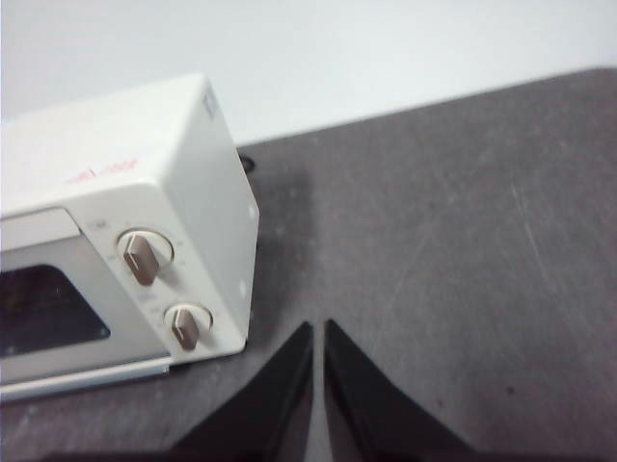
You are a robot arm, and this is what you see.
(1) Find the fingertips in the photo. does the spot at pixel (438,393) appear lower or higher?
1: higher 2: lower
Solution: 2
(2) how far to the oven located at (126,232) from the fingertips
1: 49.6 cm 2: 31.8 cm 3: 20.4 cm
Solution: 3
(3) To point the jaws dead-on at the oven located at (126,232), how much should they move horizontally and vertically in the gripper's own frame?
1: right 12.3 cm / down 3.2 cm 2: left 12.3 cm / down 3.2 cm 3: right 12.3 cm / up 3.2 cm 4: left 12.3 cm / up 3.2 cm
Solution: 2
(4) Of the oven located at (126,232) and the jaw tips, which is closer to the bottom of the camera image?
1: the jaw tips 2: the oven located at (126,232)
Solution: 1
